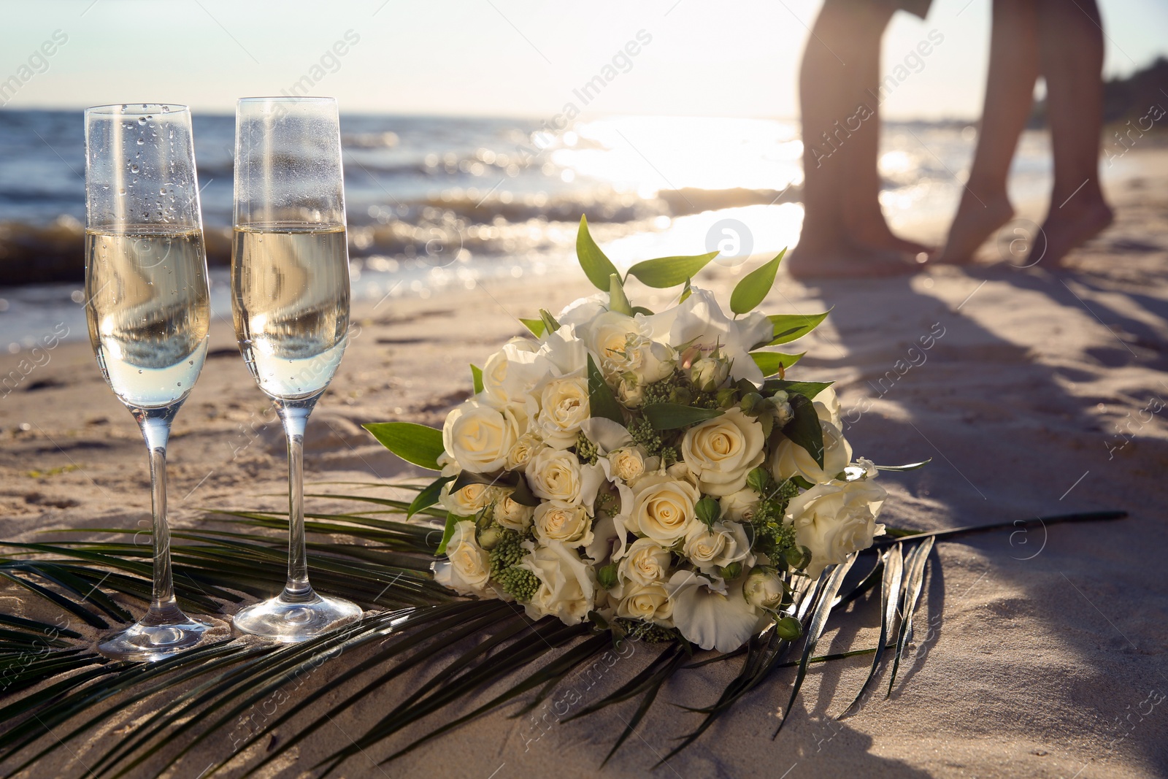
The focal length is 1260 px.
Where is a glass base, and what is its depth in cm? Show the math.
Position in the image: (297, 617)
Edge pixels: (233, 621), (361, 612)
Apparent size = sqrt((361 - 233)^2 + (621 - 612)^2) = 128 px
Real size ≈ 5.7 cm
Depth = focal length * real size / apparent size = 1260 * 5.7 / 128 = 56.1 cm
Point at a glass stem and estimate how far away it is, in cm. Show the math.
Position in the image: (161, 528)
Edge pixels: (155, 409), (163, 621)
Apparent size = sqrt((163 - 155)^2 + (621 - 409)^2) = 212 px
Real size ≈ 9.3 cm
Depth = focal length * real size / apparent size = 1260 * 9.3 / 212 = 55.3 cm
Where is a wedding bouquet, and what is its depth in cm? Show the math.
Position in the image: (648, 465)
Edge pixels: (382, 440), (873, 465)
Apparent size = sqrt((873 - 382)^2 + (465 - 440)^2) = 492 px
Real size ≈ 21.1 cm
Depth = focal length * real size / apparent size = 1260 * 21.1 / 492 = 54.0 cm
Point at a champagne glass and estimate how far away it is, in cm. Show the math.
Position in the image: (146, 315)
Edge pixels: (137, 104), (165, 655)
Apparent size = sqrt((165 - 137)^2 + (655 - 104)^2) = 552 px
Real size ≈ 23.1 cm
Depth = focal length * real size / apparent size = 1260 * 23.1 / 552 = 52.7 cm
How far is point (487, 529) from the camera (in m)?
0.55
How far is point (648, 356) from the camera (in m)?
0.54
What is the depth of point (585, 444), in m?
0.54
